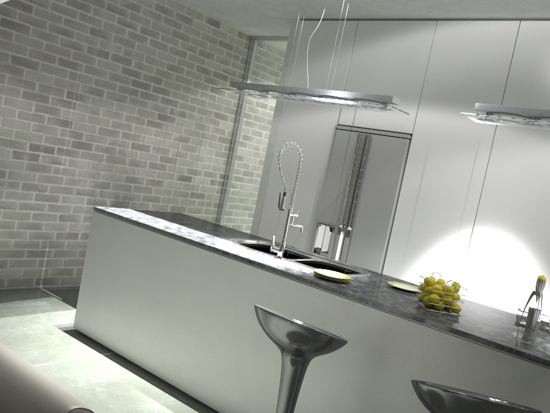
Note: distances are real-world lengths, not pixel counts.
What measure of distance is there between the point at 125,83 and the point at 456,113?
3.14 meters

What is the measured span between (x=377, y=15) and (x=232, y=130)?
98.3 inches

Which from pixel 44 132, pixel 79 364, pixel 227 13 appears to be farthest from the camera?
pixel 227 13

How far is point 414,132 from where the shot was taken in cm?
491

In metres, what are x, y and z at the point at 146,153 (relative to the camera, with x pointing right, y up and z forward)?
(-1.34, 0.56, 6.09)

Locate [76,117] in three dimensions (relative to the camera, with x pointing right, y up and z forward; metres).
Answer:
(-1.84, 0.83, 5.38)

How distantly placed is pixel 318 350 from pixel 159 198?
13.6 feet

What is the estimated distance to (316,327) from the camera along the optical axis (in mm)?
2838

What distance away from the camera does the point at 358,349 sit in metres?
2.97

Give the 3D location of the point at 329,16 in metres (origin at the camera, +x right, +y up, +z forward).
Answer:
(0.51, 1.76, 5.45)

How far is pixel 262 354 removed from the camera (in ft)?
11.0

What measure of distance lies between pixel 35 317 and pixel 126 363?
106 centimetres

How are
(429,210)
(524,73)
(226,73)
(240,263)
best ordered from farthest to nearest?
(226,73) > (429,210) > (524,73) > (240,263)

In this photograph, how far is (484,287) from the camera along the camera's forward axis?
447cm

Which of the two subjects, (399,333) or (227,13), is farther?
(227,13)

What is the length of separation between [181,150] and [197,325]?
10.4ft

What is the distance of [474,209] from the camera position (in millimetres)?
4556

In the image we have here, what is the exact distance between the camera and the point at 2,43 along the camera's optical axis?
4.74 meters

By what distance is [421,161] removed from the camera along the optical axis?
4853 millimetres

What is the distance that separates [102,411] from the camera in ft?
10.7

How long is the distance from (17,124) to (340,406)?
3.64 meters

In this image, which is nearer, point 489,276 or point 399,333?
point 399,333

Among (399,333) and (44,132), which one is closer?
(399,333)
